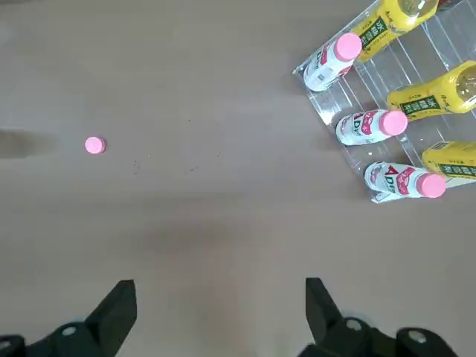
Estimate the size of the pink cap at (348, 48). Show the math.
Actual span ≈ 4.0 cm
Endpoints: (338, 38), (357, 56)
Span in the image = √((357 - 338)² + (56 - 38)²) = 26 px
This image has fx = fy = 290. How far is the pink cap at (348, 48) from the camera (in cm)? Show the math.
Depth = focal length × actual span / span in the image = 290 × 4.0 / 26 = 44.6 cm
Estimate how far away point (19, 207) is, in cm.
67.8
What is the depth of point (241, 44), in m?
0.636
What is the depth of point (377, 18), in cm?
42.2
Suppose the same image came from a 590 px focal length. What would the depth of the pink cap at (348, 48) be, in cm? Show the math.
Depth = focal length × actual span / span in the image = 590 × 4.0 / 26 = 90.8 cm
